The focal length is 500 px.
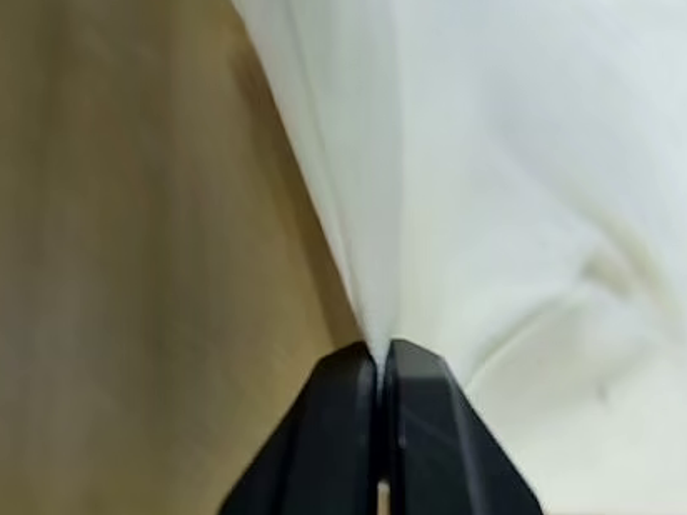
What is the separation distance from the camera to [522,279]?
0.18 meters

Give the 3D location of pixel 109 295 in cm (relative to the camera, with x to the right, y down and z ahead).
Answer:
(-6.3, 1.0, 13.5)

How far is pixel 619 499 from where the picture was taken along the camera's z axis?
0.16m

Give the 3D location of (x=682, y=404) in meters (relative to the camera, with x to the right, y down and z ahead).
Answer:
(0.128, 0.055, 0.188)

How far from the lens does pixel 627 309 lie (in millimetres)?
200

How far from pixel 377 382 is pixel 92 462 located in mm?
78

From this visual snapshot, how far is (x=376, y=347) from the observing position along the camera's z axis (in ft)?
0.28

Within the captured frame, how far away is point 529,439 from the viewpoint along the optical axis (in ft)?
0.51

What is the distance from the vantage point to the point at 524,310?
166mm

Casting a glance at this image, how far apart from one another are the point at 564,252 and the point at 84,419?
174 mm

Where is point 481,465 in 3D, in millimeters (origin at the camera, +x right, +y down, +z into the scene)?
(17, 26, 61)

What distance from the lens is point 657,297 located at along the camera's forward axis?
0.21 meters

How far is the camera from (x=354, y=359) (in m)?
0.08

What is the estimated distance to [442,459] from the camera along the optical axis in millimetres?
61
